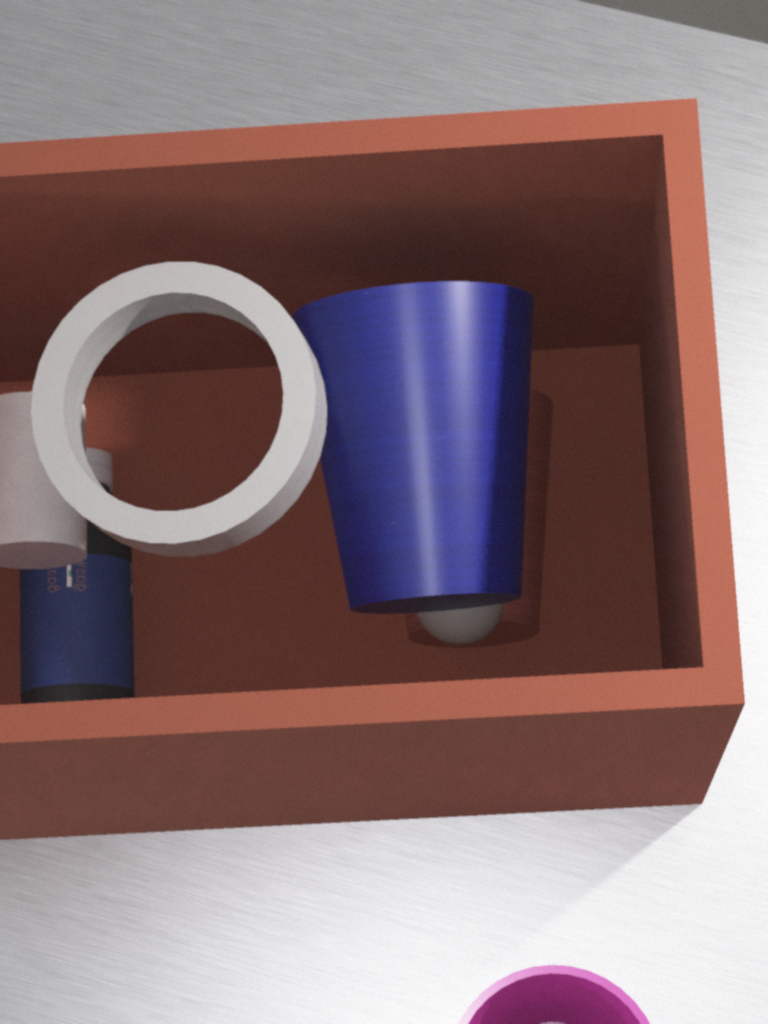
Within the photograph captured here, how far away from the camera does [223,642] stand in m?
1.017

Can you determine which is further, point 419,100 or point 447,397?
point 419,100

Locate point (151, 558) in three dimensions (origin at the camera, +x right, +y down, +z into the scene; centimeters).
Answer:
(-9.4, 1.9, 102.8)

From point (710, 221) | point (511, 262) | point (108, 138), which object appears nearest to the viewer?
point (108, 138)

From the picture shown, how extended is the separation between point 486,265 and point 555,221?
48 mm

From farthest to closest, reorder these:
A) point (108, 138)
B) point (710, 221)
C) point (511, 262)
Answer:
1. point (710, 221)
2. point (511, 262)
3. point (108, 138)

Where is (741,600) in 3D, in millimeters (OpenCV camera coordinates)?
(142, 35, 1012)

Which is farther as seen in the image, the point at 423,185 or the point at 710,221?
the point at 710,221

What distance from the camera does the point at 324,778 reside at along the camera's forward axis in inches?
34.99

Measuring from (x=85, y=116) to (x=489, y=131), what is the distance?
0.300 meters

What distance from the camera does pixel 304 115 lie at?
107.6 cm

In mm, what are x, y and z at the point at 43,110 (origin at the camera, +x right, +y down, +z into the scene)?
(-145, -170, 1083)

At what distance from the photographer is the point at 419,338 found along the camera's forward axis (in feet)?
2.824

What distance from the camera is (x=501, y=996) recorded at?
0.893 meters

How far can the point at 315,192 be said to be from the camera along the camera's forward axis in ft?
2.835

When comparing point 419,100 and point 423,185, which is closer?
point 423,185

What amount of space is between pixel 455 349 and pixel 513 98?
0.242m

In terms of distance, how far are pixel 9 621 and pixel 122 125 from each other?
0.716 feet

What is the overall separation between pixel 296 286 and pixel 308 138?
12.4cm

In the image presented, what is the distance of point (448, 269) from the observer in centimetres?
94.3

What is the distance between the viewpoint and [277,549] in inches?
40.38

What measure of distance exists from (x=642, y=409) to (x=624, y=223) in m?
0.141

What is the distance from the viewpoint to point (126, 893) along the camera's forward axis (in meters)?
0.998
